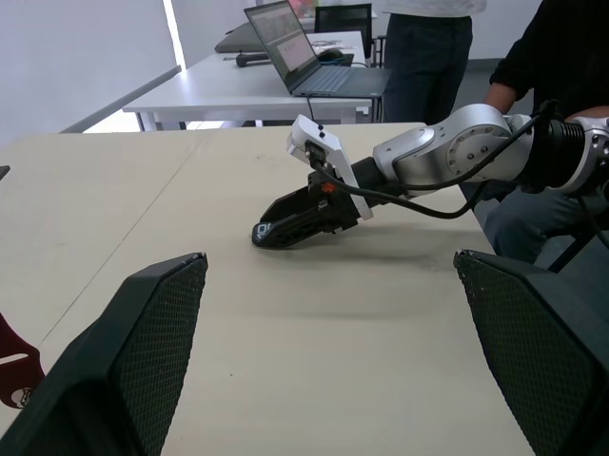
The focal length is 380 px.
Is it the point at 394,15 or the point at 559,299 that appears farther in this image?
the point at 394,15

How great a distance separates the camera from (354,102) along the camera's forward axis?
0.861 meters

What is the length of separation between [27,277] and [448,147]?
399 mm

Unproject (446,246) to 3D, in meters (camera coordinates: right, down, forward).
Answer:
(0.148, 0.017, 0.349)

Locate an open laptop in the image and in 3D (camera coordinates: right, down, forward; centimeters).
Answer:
(300, 48), at (2.6, -49.4, 101.2)

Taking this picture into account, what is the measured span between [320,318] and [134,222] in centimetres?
25.2

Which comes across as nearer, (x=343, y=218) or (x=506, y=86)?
(x=343, y=218)

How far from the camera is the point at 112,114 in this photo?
1.164 m

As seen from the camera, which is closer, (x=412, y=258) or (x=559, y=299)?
(x=559, y=299)

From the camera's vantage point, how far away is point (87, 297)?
0.328m

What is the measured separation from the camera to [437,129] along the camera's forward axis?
31.5 centimetres

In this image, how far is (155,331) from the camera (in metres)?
0.070

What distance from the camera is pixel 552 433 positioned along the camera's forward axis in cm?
6.5

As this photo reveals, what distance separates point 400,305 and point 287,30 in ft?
3.034

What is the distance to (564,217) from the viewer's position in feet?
2.686

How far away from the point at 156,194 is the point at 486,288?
450 mm

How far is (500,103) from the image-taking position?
2.981 feet

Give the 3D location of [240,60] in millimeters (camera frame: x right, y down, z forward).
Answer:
(-161, -535, 1174)
